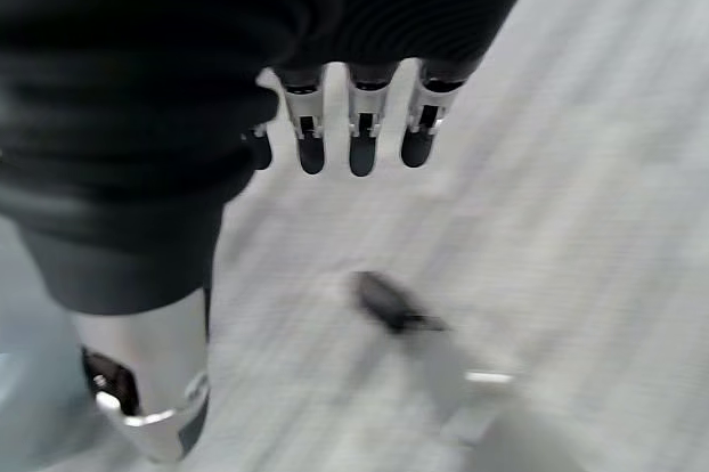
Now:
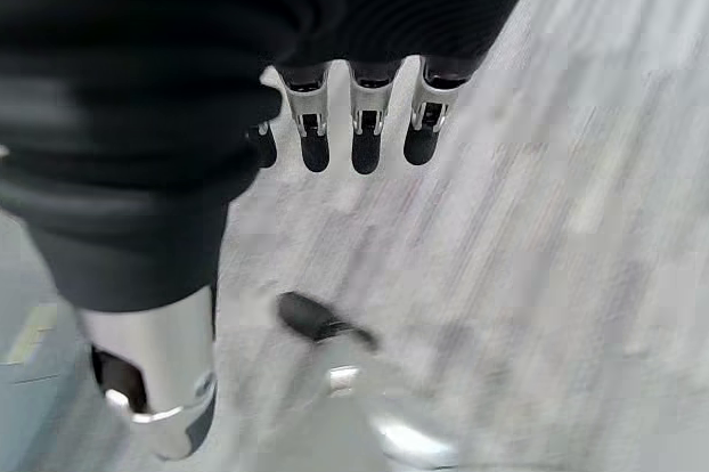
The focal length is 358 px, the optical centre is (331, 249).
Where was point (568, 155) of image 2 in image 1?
[693, 165]
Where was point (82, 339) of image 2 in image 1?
hidden
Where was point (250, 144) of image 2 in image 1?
on the gripper
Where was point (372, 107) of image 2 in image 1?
on the gripper
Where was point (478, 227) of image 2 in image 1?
[581, 230]
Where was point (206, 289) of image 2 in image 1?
on the gripper
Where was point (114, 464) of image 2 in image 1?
hidden
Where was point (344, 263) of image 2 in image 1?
[426, 248]
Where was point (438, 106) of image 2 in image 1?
on the gripper
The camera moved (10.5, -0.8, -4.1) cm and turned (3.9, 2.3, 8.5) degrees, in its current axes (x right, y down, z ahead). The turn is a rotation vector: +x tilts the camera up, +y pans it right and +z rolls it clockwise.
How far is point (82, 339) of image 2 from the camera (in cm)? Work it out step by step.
Same point in image 1: hidden, so can't triangulate
Depth ~ 55.7 cm
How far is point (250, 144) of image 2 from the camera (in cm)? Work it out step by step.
Same point in image 1: it moves with the camera, so can't triangulate
Depth ~ 6.7 cm
